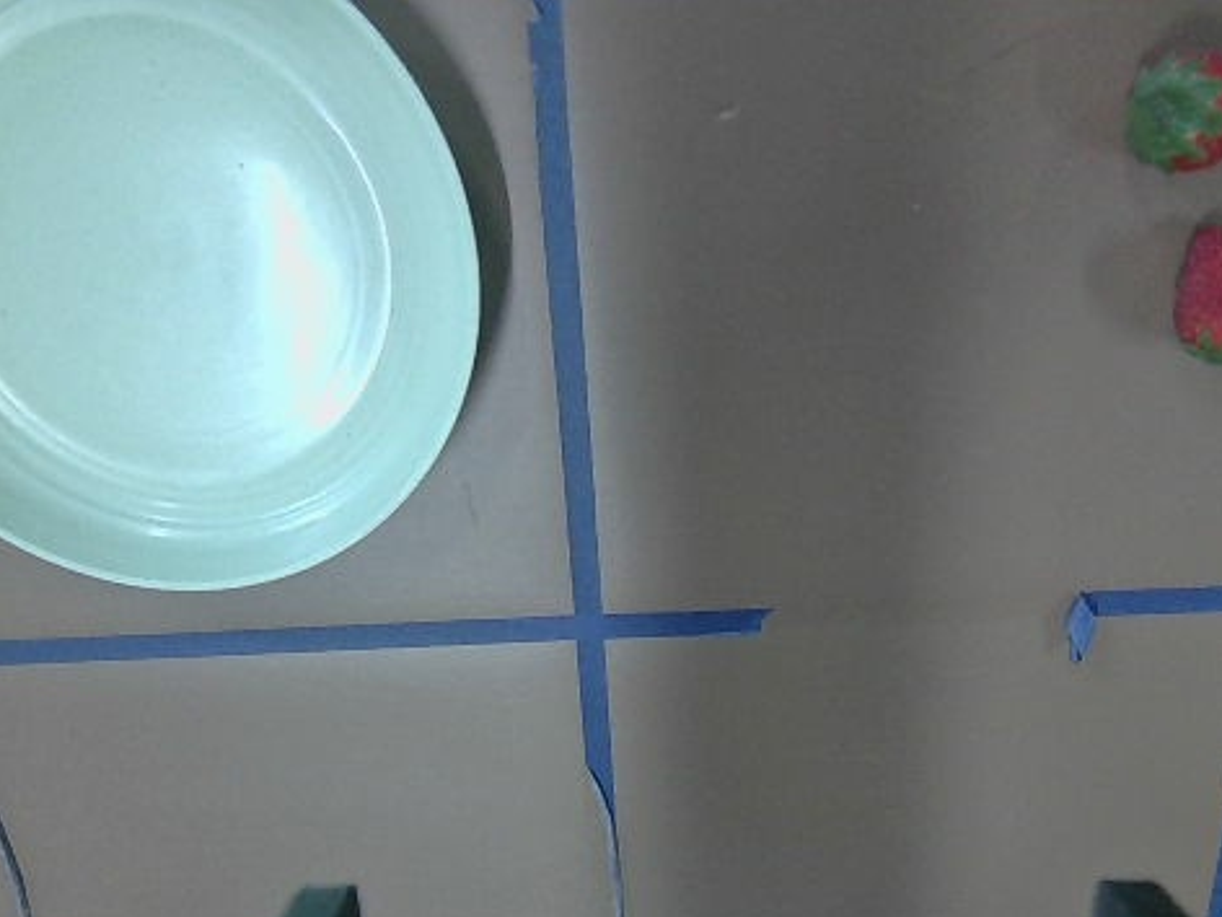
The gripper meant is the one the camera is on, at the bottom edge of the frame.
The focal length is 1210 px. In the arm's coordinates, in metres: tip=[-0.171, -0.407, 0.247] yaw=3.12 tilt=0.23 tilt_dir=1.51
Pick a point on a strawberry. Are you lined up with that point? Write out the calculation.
Strawberry: at (1194, 99)
Going straight down, the gripper lands at: (693, 402)
Offset right in the picture ≈ 0.132 m
Offset up in the picture ≈ 0.088 m
Picture right, in the arm's axes = (cos(yaw), sin(yaw)) = (cos(3.12), sin(3.12)) = (-1.000, 0.022)
Picture up, in the arm's axes = (-sin(yaw), cos(yaw)) = (-0.022, -1.000)
Move = offset right * picture right + offset up * picture up = 0.132 * (-1.000, 0.022) + 0.088 * (-0.022, -1.000) = (-0.134, -0.085) m
New position = tip + move = (-0.171, -0.407) + (-0.134, -0.085) = (-0.305, -0.492) m
Distance to move = sqrt((-0.134)^2 + (-0.085)^2) = 0.159 m
Lined up (within 0.02 m)? 0.159 >= 0.02, so no
